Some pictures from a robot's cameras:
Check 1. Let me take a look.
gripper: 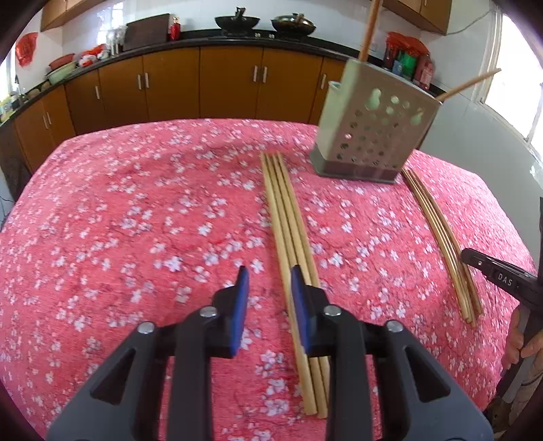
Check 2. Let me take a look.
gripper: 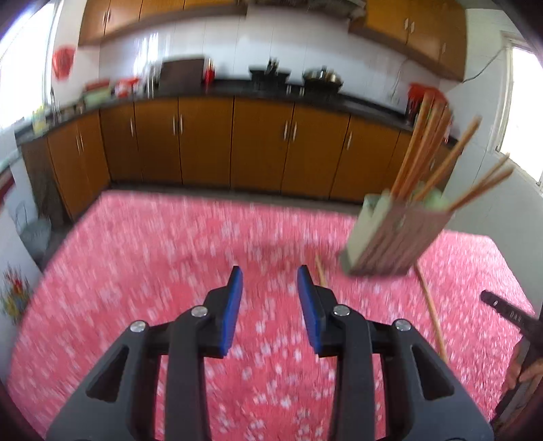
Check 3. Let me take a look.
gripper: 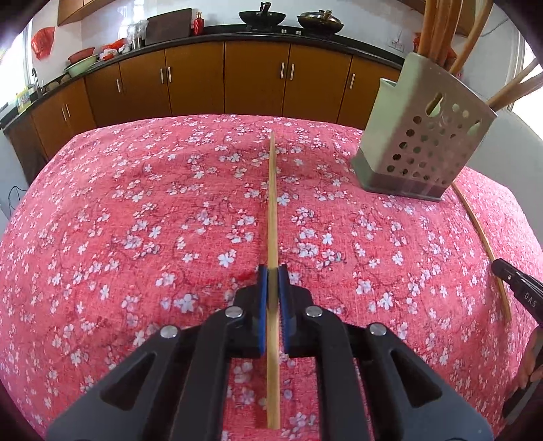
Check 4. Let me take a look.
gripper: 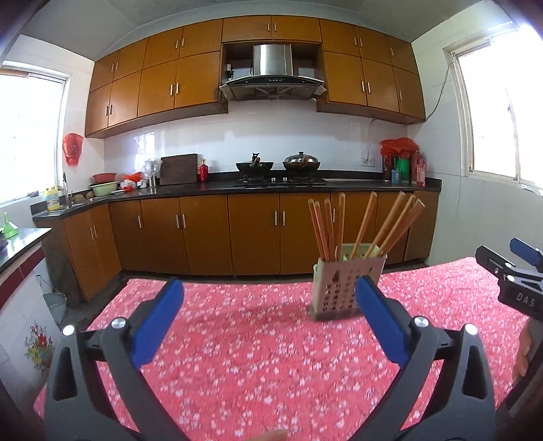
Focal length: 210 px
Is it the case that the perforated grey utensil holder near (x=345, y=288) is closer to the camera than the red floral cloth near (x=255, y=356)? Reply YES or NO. NO
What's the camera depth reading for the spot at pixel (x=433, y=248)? Approximately 162.3 cm
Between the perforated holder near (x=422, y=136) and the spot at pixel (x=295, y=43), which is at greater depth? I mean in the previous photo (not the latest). The spot at pixel (x=295, y=43)
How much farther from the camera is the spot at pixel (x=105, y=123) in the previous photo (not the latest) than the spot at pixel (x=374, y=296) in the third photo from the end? 89.8 cm
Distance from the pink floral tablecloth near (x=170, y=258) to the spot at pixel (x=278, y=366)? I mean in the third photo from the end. Approximately 20.5 cm
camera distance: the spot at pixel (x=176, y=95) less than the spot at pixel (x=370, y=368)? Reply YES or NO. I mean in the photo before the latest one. NO
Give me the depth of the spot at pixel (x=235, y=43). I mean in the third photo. Approximately 86.5 cm
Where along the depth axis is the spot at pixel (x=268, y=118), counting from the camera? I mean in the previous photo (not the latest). Approximately 27.2 cm
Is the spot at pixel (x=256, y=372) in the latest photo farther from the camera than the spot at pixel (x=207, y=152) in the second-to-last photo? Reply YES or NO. YES
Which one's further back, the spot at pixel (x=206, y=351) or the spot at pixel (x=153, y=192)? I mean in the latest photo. The spot at pixel (x=153, y=192)
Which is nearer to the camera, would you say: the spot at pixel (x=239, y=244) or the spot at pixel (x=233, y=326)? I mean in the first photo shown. The spot at pixel (x=233, y=326)
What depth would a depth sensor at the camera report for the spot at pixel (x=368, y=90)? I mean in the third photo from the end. Approximately 150.4 cm
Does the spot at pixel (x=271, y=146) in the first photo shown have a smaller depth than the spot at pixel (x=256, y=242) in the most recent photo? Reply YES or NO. YES
